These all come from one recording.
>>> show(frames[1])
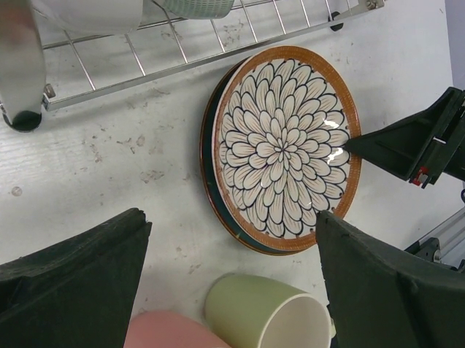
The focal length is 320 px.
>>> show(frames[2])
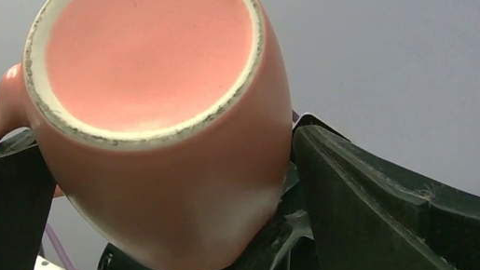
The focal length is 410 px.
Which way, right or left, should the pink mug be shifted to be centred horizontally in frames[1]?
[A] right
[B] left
[A] right
